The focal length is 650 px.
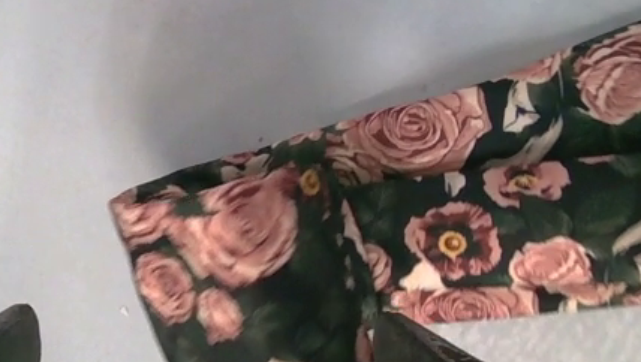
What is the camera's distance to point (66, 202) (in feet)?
0.746

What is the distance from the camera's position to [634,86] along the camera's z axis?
15.9cm

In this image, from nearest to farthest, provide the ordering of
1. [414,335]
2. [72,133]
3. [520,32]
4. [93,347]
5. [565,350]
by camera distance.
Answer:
[414,335] < [520,32] < [565,350] < [72,133] < [93,347]

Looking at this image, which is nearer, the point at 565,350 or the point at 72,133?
the point at 565,350

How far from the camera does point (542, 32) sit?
166mm

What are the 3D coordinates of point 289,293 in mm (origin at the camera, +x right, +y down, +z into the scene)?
(-7, 26, 145)

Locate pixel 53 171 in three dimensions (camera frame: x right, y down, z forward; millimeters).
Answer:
(-97, -4, 224)

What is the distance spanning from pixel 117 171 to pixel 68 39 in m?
0.046

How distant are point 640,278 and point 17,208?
206 mm

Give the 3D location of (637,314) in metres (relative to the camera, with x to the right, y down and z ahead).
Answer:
(0.083, 0.036, 0.183)

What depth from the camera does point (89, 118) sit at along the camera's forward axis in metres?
0.212

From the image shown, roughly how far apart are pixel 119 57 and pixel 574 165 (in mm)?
132

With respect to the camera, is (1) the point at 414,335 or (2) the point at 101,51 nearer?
(1) the point at 414,335

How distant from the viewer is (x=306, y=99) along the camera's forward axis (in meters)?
0.188

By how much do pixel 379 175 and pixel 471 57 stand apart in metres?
0.038

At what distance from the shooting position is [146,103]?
0.204 m

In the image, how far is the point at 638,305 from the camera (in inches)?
7.18

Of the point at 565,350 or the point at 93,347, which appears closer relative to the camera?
the point at 565,350

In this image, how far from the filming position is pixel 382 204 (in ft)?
0.593

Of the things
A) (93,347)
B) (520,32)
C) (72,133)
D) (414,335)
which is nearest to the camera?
(414,335)

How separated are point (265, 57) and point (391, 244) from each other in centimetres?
6.3

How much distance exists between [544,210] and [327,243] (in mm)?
55

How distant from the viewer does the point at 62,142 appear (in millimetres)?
218
